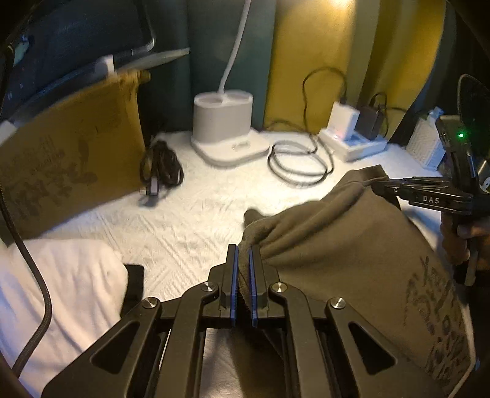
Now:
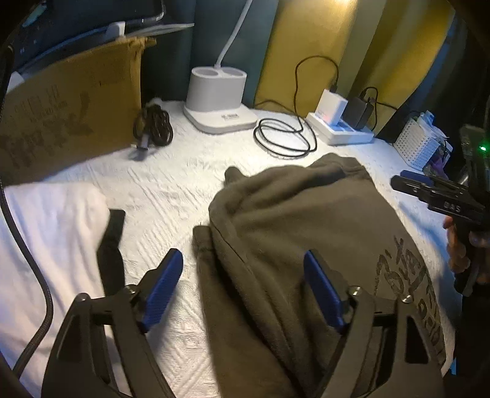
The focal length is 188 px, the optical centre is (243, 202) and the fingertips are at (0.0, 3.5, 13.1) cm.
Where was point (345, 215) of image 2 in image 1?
[372, 243]
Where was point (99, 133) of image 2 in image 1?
[104, 179]
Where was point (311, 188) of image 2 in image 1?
[336, 220]
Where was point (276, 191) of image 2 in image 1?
[300, 231]
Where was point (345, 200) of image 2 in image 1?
[371, 227]
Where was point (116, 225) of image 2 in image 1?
[136, 283]
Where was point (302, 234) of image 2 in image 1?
[329, 274]
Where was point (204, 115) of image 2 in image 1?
[213, 147]
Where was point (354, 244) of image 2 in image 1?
[381, 275]
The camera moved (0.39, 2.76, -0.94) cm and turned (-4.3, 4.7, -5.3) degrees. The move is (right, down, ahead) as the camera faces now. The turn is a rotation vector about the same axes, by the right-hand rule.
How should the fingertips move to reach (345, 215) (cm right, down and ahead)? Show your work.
Same point in image 1: (372, 243)
Lens distortion: too large to triangulate
Depth ≈ 16.5 cm
Right of the camera ≈ 10.1 cm
Down from the camera ≈ 1.2 cm
From the fingertips = (right, down, depth) - fingertips = (10.1, 1.2, 16.5) - (0.0, 3.5, 13.1) = (10.1, -2.3, 3.4) cm
Between the fingers? no
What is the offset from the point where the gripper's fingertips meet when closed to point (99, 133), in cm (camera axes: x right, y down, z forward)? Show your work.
Same point in image 1: (104, 179)
Lens distortion: too large to triangulate
Depth ≈ 15.3 cm
Right of the camera ≈ -16.0 cm
Down from the camera ≈ -7.7 cm
From the fingertips = (right, down, depth) - fingertips = (-16.0, -7.7, 15.3) - (0.0, 3.5, 13.1) = (-16.0, -11.2, 2.2) cm
Between the fingers? no
